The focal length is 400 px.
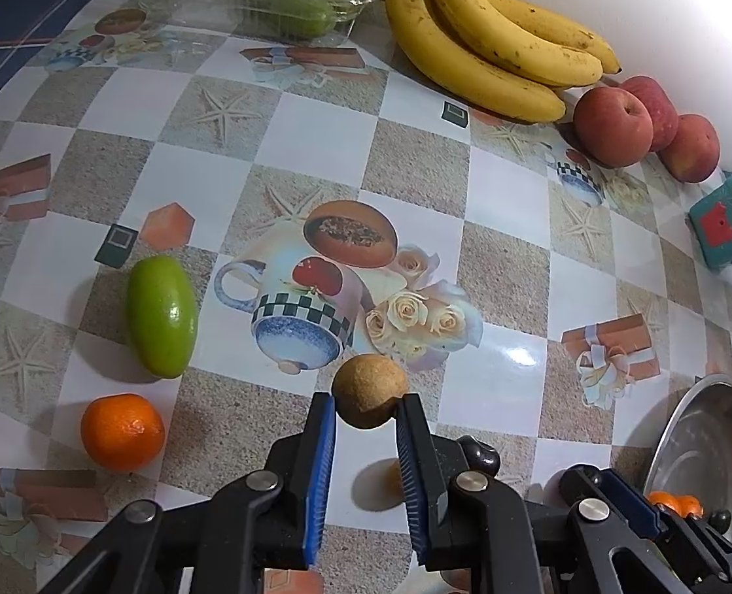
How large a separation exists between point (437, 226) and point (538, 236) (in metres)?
0.07

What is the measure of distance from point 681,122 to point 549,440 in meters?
0.36

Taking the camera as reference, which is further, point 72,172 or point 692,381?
point 692,381

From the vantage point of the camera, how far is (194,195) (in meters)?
0.21

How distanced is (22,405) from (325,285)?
0.604ft

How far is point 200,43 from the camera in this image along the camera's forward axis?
0.801ft

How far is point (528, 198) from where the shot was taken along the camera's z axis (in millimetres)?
256

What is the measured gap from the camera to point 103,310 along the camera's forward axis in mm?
178

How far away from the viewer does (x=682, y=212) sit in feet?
1.03

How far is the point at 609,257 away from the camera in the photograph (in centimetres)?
26.1

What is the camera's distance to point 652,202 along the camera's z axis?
30.0 cm

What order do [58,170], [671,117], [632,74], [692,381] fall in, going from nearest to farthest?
[58,170], [692,381], [671,117], [632,74]

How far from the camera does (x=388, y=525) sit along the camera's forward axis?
177 mm

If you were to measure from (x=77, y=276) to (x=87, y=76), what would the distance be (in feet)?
0.54

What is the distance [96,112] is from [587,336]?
1.188 ft

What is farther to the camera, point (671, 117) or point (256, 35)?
point (671, 117)

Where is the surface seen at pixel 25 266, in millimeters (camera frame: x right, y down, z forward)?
(-198, -18, 171)

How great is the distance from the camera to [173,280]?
0.16 metres

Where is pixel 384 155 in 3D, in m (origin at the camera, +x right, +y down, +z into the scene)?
(0.012, -0.088, 0.240)

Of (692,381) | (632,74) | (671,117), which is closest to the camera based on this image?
(692,381)

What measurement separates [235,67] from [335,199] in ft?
0.43

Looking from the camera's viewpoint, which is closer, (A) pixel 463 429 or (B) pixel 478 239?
(A) pixel 463 429

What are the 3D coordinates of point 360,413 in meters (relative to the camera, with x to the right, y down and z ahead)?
(-0.002, 0.036, 0.122)
